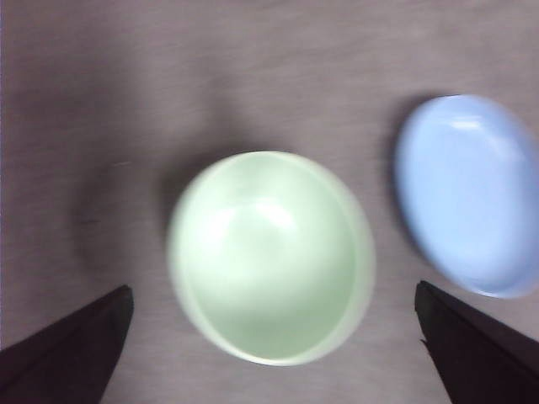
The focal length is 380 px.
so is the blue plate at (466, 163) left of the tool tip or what no
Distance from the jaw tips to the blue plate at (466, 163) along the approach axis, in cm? 28.2
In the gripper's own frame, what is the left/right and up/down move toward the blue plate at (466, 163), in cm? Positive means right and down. (19.7, 3.1)
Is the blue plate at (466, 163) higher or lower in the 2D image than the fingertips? higher
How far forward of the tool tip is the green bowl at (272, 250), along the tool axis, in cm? 17.1
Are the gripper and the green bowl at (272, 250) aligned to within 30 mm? no
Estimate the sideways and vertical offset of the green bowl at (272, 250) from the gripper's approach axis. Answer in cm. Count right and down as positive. (-0.4, 7.4)
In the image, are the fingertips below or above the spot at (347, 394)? above
